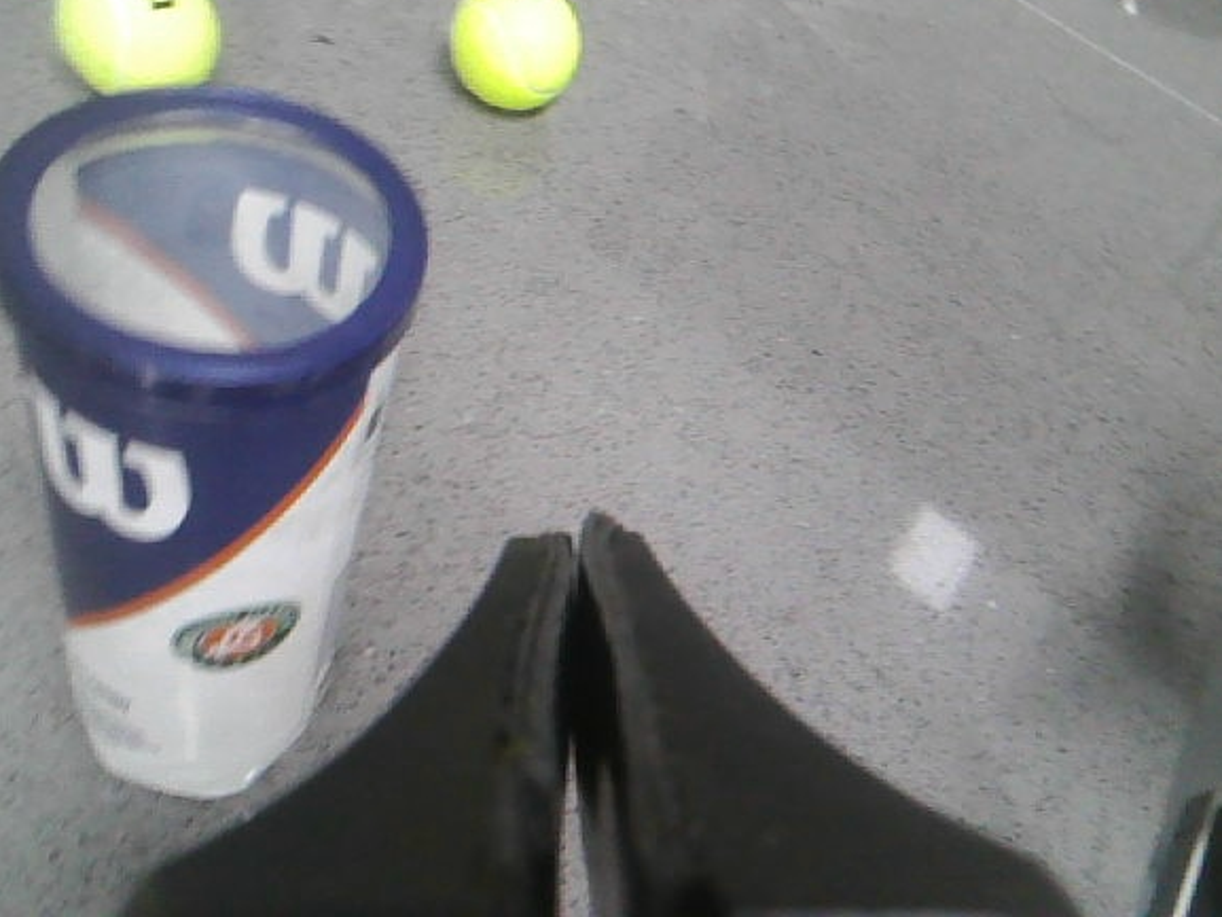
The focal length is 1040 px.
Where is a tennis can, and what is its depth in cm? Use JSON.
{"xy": [202, 452], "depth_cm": 18.1}
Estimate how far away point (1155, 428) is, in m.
0.534
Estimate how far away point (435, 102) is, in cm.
53.3
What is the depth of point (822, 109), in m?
0.622
